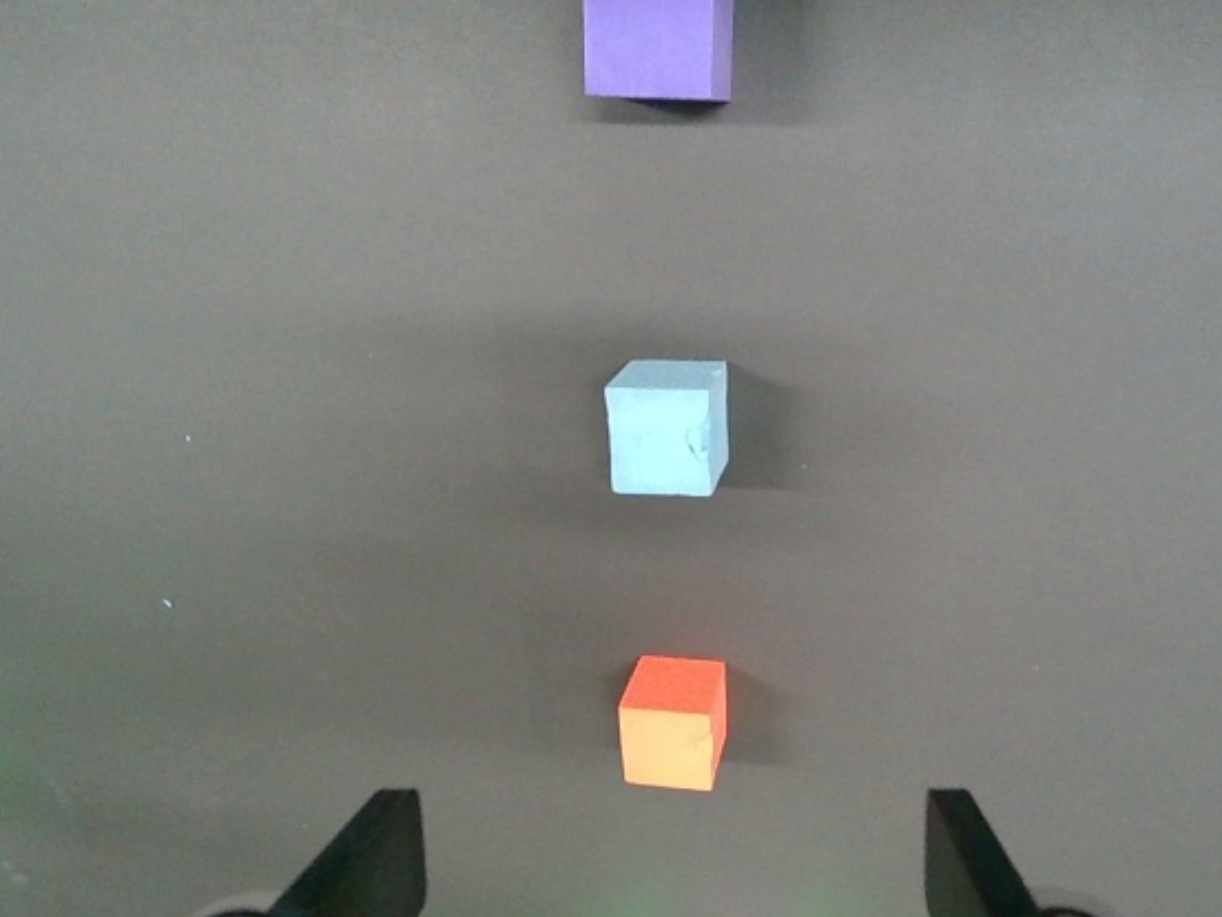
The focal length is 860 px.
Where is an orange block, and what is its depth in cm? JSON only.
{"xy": [676, 696], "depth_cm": 55.8}
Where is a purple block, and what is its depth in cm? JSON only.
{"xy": [656, 36], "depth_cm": 38.5}
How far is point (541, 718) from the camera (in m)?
0.639
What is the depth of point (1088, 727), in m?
0.561
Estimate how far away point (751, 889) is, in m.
0.672
